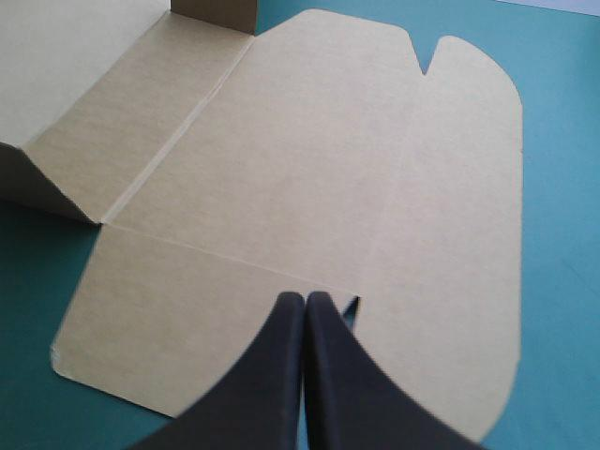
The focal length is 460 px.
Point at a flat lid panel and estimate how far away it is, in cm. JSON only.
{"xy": [310, 141], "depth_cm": 40.2}
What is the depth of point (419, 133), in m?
0.42
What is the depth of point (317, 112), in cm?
43.2
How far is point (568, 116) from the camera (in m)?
0.46
